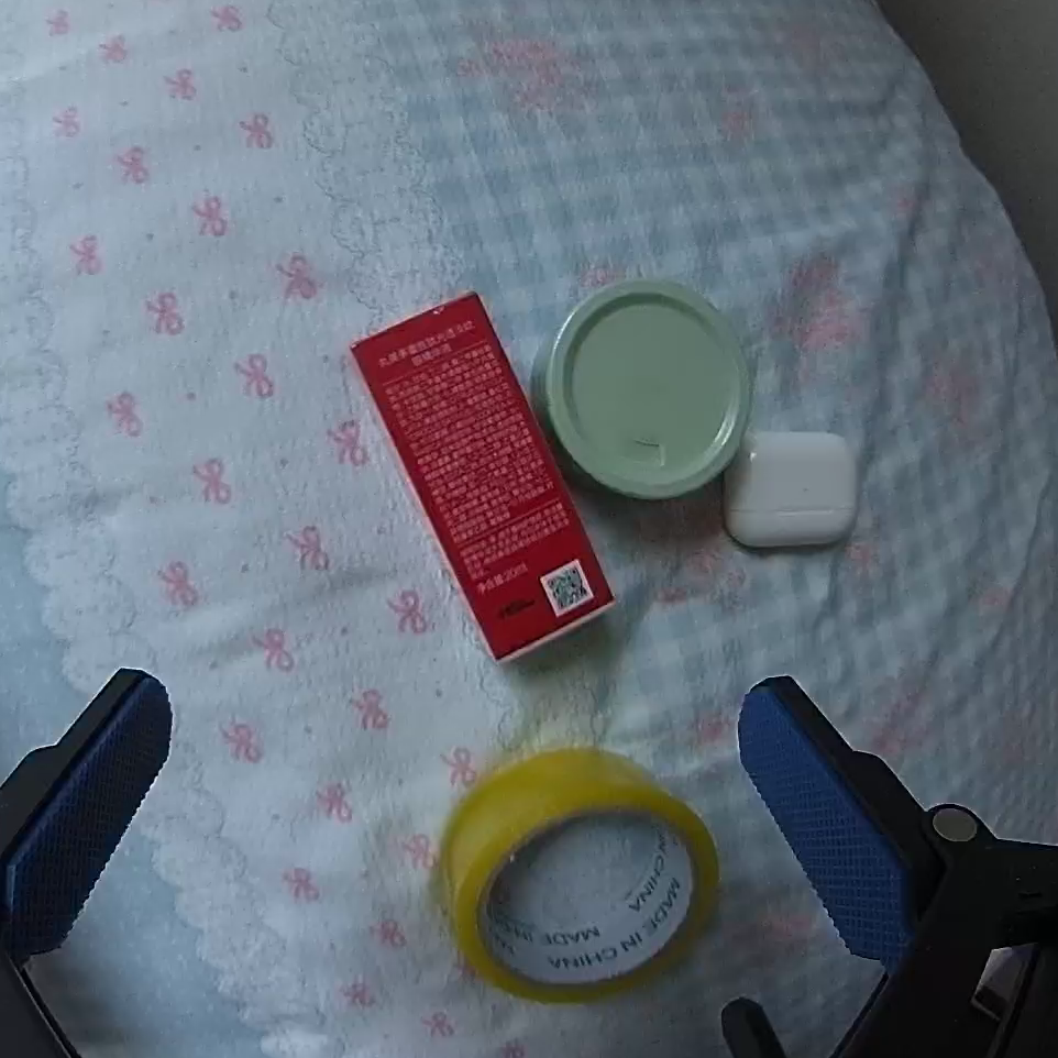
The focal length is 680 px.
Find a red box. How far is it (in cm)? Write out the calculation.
Location: (481, 471)
Opposite edges: (412, 317), (558, 635)
Size in the image = sqrt((558 - 412)^2 + (635 - 317)^2) = 350 px
Physical size: about 10.3 cm
Distance = focal length * physical size / size in the image = 680 * 10.3 / 350 = 20.0 cm
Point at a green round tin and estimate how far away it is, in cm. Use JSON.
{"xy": [642, 386], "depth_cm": 20.2}
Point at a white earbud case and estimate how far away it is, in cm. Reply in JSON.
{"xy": [791, 487], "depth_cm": 23.2}
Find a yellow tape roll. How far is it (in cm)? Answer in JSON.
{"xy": [582, 878], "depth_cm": 23.4}
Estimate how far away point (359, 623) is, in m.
0.227
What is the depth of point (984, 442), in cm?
26.3
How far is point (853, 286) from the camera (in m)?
0.249
